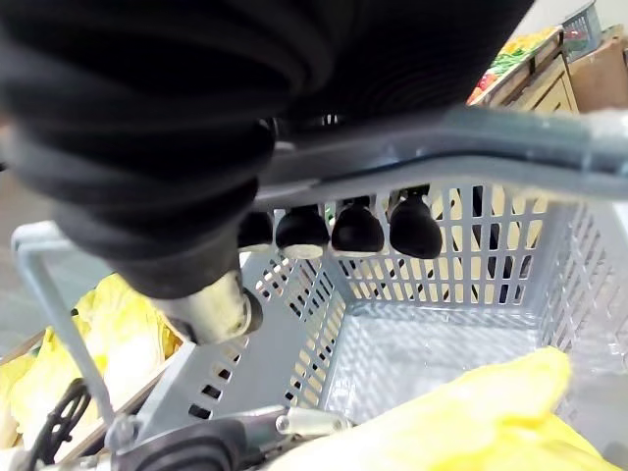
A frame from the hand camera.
### Under 0.4 metres from the camera, the surface at x=233, y=397? Answer yes or no.
yes

### What's the z-distance of the basket handle at pixel x=461, y=148 from the camera?
Roughly 0.068 metres from the viewpoint.

### From the camera's point of view, which is nearer: the surface at x=485, y=116 or the surface at x=236, y=378?
The surface at x=485, y=116 is in front.

### How far is the surface at x=204, y=373 from me, looking through this camera?
0.205 metres.

### Could you estimate how far the surface at x=287, y=336 is from the camera?
I'd estimate 0.306 metres.

### what depth is the surface at x=392, y=84 at
Close to 0.065 metres.

### Any idea how far the surface at x=204, y=373 is from the basket handle at pixel x=461, y=148?
Roughly 0.205 metres.

